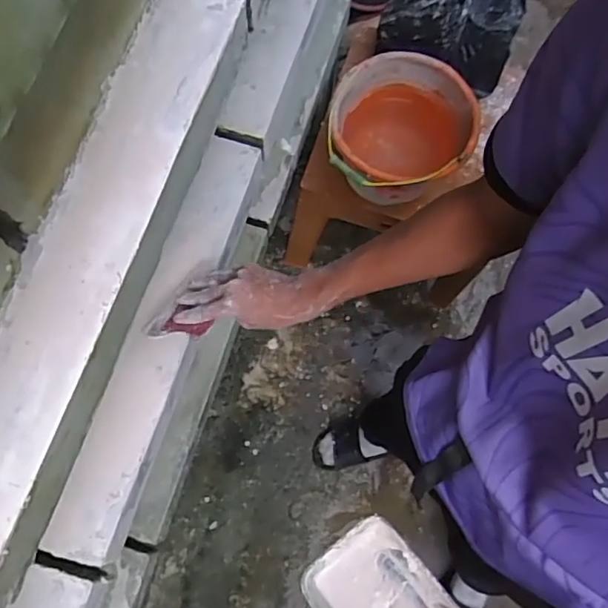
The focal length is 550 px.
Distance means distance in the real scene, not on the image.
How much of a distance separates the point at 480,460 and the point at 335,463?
986 millimetres

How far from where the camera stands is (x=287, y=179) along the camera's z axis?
1.131 metres

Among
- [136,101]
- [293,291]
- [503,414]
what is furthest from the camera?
[293,291]

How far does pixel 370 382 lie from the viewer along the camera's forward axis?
4.910ft

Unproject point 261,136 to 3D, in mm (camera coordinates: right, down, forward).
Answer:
(-65, -254, 839)

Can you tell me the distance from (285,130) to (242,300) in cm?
63.4

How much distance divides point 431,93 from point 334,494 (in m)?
0.992

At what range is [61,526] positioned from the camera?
0.665m

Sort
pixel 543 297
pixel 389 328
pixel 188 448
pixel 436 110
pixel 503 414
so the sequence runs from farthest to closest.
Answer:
pixel 389 328 → pixel 436 110 → pixel 188 448 → pixel 503 414 → pixel 543 297

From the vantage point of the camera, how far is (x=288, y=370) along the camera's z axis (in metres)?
1.510

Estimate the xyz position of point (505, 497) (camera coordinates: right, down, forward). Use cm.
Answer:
(17.0, 16.3, 46.6)

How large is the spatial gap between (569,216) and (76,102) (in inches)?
16.12

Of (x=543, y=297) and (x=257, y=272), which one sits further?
(x=257, y=272)

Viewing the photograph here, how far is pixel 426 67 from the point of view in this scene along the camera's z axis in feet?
3.443

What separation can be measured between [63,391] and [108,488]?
288 mm

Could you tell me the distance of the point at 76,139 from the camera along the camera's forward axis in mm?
494

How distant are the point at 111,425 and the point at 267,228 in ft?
1.730

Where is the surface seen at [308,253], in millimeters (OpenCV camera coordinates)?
(13, -134, 1482)

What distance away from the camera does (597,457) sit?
351 millimetres

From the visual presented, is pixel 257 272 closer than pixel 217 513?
Yes

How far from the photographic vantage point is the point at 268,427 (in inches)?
57.81

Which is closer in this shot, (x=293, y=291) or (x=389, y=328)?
(x=293, y=291)

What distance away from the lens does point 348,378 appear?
1506 millimetres
